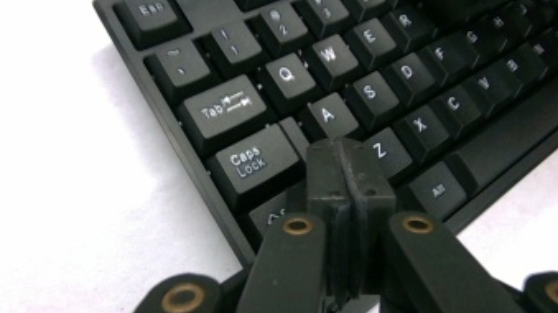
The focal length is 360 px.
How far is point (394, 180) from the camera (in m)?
0.117
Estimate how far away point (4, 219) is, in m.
0.100
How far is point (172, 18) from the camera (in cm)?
11.4
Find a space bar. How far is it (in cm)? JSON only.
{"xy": [481, 158], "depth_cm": 12.6}
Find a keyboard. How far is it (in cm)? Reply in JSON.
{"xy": [287, 48], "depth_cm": 12.3}
